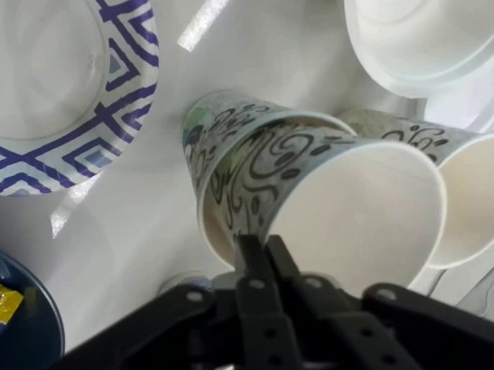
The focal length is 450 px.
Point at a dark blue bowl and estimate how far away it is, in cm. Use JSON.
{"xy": [0, 353], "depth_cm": 32.4}
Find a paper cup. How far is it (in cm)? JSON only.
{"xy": [277, 199], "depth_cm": 16.0}
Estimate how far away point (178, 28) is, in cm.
27.9
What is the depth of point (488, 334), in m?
0.103
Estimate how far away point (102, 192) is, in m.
0.313
